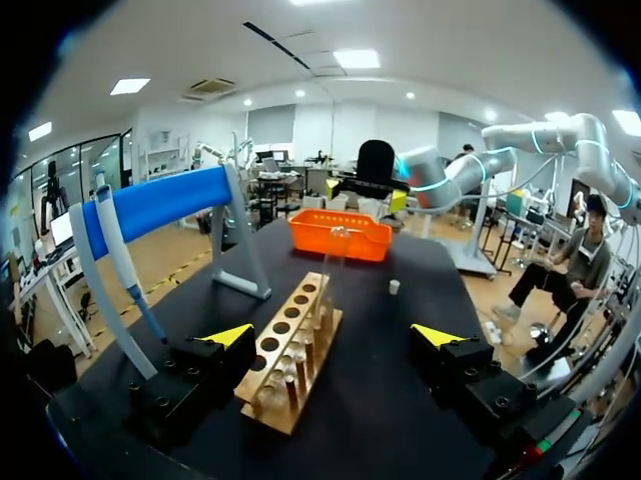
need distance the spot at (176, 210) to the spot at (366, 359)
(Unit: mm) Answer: 361 mm.
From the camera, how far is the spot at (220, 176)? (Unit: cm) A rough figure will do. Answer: 32 cm.
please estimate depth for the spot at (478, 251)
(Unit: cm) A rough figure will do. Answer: 226 cm.
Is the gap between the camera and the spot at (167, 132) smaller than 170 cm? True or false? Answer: False.
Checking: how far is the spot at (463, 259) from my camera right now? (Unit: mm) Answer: 2078 mm.
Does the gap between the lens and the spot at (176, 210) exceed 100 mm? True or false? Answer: True.
